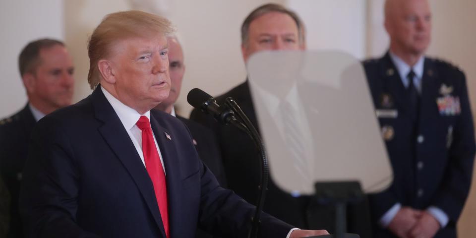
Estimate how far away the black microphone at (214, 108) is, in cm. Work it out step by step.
Edge pixels: (189, 92), (237, 121)
Actual size parallel to the image plane: about 16.7 cm
Size in pixels = sqrt((237 - 189)^2 + (121 - 92)^2) = 56 px
Focal length: about 1570 px
Distance = focal length * actual size / size in pixels = 1570 * 16.7 / 56 = 468.2 cm
